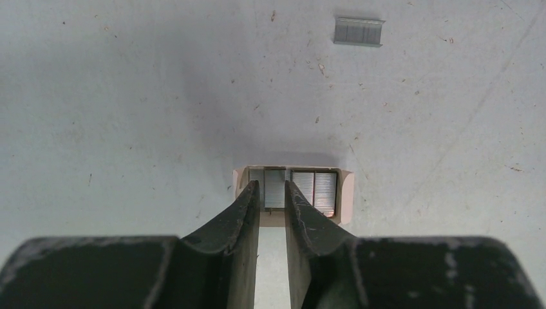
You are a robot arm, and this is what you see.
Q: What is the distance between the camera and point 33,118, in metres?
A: 0.161 meters
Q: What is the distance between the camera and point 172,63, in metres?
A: 0.157 meters
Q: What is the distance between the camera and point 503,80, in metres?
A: 0.158 meters
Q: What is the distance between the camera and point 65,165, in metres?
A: 0.164 meters
